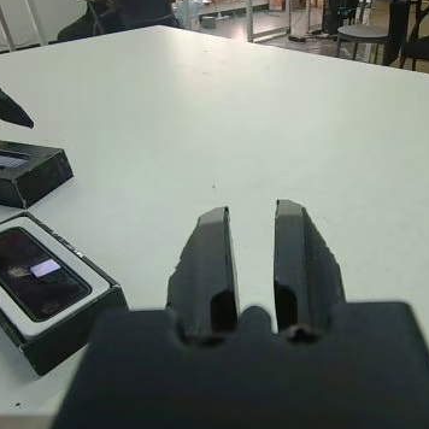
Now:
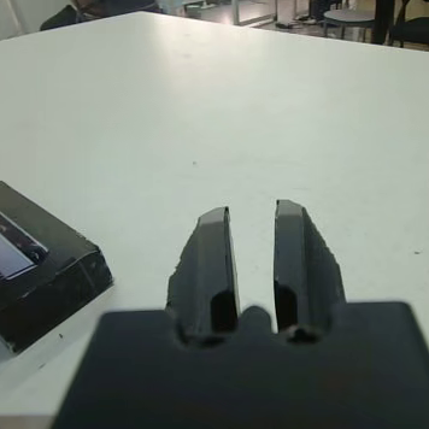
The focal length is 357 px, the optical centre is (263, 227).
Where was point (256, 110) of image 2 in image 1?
[273, 131]
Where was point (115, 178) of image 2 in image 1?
[136, 198]
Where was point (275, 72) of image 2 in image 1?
[291, 93]
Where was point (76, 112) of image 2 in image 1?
[98, 128]
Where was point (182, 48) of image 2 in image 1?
[200, 65]
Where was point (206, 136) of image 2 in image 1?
[224, 157]
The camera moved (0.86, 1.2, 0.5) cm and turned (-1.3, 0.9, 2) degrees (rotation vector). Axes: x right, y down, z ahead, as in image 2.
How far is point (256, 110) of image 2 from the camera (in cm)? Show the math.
In image 1: (273, 131)
Lens distortion: small
Corrected for the turn = (273, 131) rotated by (1.3, -0.9, -2) degrees = (264, 122)
Shift in y = 122 - 110 = 12 px
Pixels from centre = 122 - 227 = -105 px
Depth = (focal length * move down - pixels from centre * move ahead) / shift = (357 * 1.2 - (-105) * 0.5) / 12 = (428.4 - (-52.5)) / 12 = 480.9 / 12 = 40.1 cm
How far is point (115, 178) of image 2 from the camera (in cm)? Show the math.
In image 1: (136, 198)
Lens distortion: small
Corrected for the turn = (136, 198) rotated by (1.3, -0.9, -2) degrees = (128, 194)
Shift in y = 194 - 178 = 16 px
Pixels from centre = 194 - 227 = -33 px
Depth = (focal length * move down - pixels from centre * move ahead) / shift = (357 * 1.2 - (-33) * 0.5) / 16 = (428.4 - (-16.5)) / 16 = 444.9 / 16 = 27.8 cm
